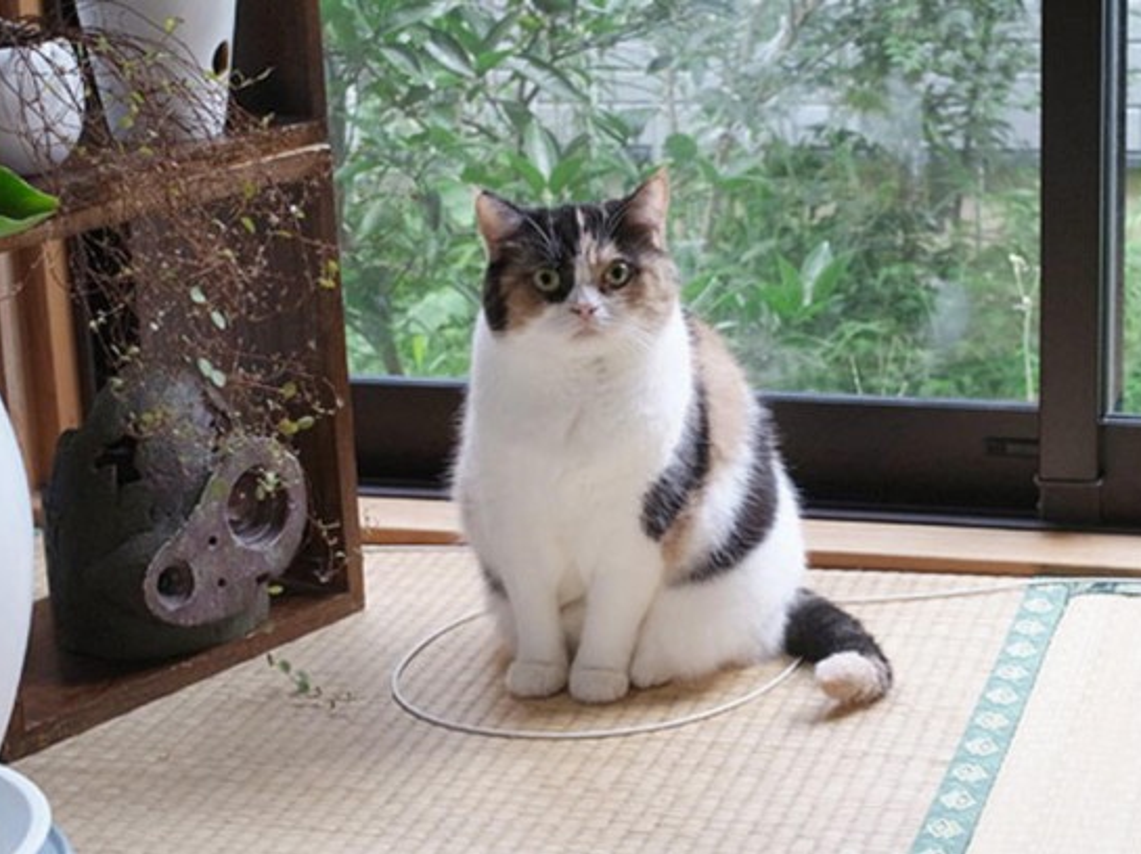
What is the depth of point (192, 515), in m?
2.416
